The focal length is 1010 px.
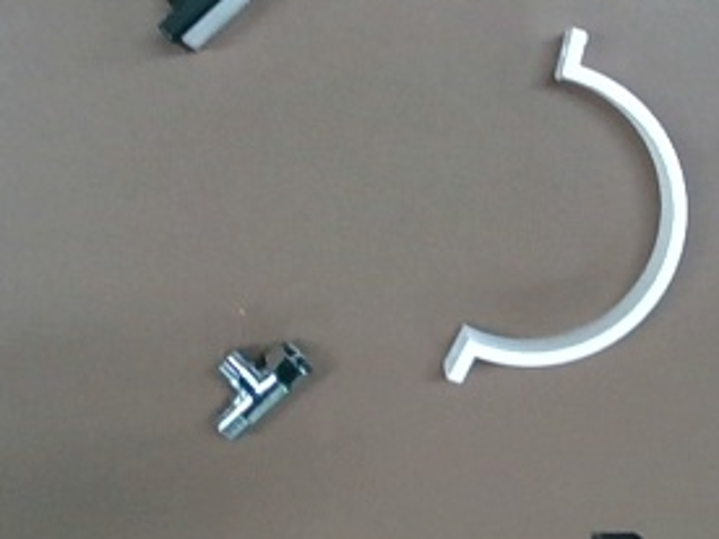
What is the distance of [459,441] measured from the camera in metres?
0.56

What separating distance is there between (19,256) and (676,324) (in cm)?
35.6

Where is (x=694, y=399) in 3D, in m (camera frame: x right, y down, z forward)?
(0.181, 0.070, 0.554)

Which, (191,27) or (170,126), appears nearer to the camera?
(191,27)

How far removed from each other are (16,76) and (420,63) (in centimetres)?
21.5

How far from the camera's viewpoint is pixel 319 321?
0.55 meters

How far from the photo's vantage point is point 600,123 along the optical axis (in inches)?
20.90

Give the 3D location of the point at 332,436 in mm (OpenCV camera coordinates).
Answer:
(-15, 90, 560)

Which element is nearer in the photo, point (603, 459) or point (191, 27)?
point (191, 27)

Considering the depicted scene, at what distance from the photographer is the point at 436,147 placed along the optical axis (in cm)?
53.4

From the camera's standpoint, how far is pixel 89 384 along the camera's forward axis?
0.56m

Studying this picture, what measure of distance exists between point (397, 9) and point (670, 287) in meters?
0.21

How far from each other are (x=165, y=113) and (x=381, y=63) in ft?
0.39

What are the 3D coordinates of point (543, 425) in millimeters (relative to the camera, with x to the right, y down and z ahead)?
(100, 84, 558)

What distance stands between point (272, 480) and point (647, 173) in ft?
0.86

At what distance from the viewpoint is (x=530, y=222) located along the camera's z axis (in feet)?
1.77

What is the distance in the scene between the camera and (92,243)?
21.45 inches

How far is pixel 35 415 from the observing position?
560 millimetres

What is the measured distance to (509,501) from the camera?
1.853 ft

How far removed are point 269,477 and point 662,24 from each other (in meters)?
0.32

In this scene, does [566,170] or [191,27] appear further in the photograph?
[566,170]
